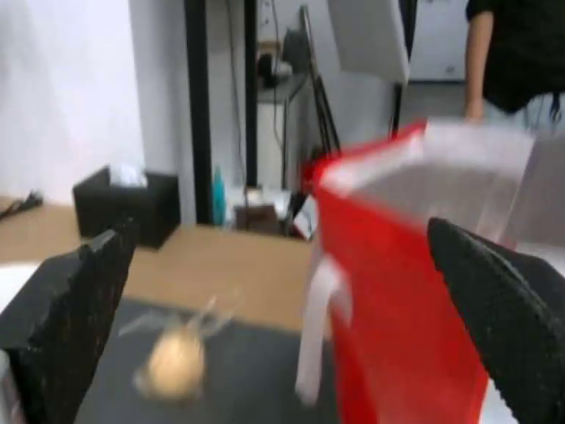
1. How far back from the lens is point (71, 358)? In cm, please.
The distance between the lens and point (71, 358) is 8.0 centimeters.
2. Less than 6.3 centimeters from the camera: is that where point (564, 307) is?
No.
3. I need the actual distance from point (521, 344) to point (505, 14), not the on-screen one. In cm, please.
The 3D distance between point (521, 344) and point (505, 14) comes to 166.4 centimeters.
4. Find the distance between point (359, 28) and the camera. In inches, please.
Measured from the camera, point (359, 28) is 67.4 inches away.
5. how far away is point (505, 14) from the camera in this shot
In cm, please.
From the viewpoint of this photo, point (505, 14) is 142.9 centimeters away.
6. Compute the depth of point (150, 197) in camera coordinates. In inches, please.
Point (150, 197) sits 28.5 inches from the camera.
